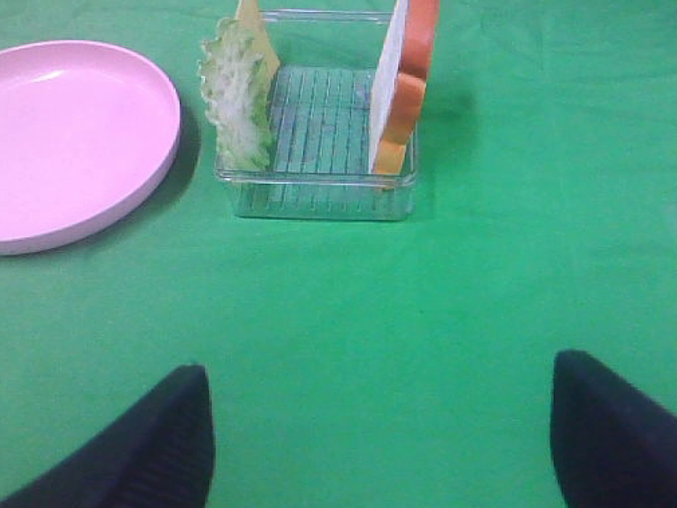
Work out how far the point at column 644, row 78 is from the point at column 528, row 258. Measure in cm. Leave out the unit.
Answer: 23.0
Guess how far the point at column 499, row 299 is from the lens. Measure in cm. Leave out the unit.
Answer: 42.0
From the camera's viewpoint, is the point at column 424, row 201 closer in than the point at column 499, row 319? Yes or no?
Answer: no
I'd like to know how much farther the point at column 644, row 78 is than the point at column 528, row 258 from where the camera is. Measure in cm. Leave out the unit.
Answer: 11.3
If I drew a straight line from the point at column 499, row 299 to the point at column 302, row 137, how long would it be (cm)? Leave out the unit.
Answer: 20.0
